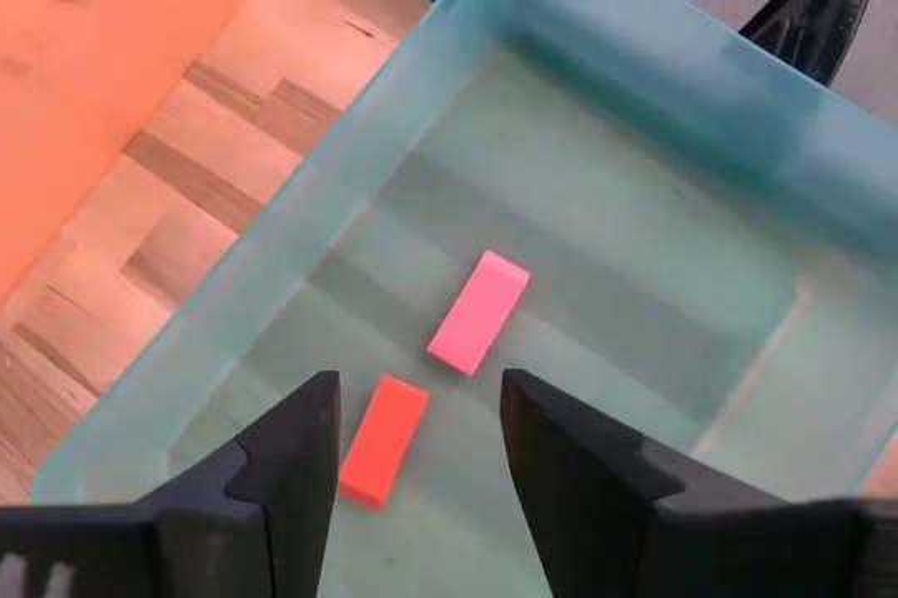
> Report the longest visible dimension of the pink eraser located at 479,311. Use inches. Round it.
approx. 2 in
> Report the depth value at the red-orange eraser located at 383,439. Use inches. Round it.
approx. 8 in
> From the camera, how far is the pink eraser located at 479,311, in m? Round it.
approx. 0.22 m
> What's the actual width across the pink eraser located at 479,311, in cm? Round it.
approx. 2 cm
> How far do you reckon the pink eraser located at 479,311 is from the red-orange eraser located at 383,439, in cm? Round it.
approx. 6 cm
